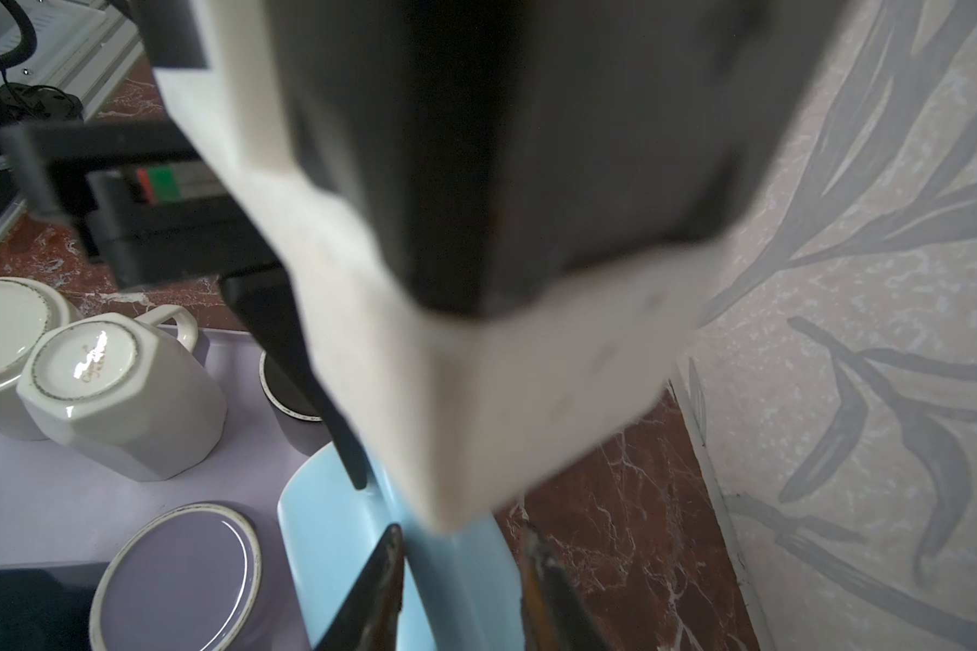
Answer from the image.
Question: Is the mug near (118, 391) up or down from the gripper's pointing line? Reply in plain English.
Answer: In the gripper's own frame, pointing straight at the mug near (118, 391) requires the gripper to move down.

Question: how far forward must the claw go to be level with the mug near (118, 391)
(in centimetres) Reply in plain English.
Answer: The axial distance from the jaws to the mug near (118, 391) is 10.1 cm.

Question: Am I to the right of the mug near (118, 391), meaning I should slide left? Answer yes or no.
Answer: Yes.

